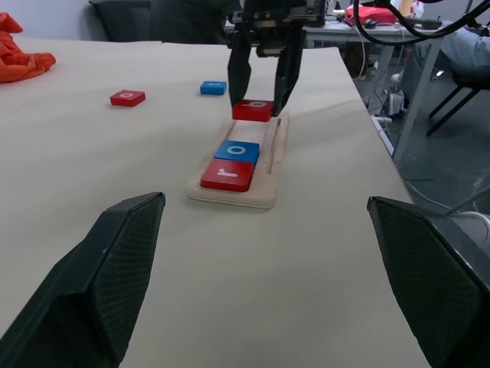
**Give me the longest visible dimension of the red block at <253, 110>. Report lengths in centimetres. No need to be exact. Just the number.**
3

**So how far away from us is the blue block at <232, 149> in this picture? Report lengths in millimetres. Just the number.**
239

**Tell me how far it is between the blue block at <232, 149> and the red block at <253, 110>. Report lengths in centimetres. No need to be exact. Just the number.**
4

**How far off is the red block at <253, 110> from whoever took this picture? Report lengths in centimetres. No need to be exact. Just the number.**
25

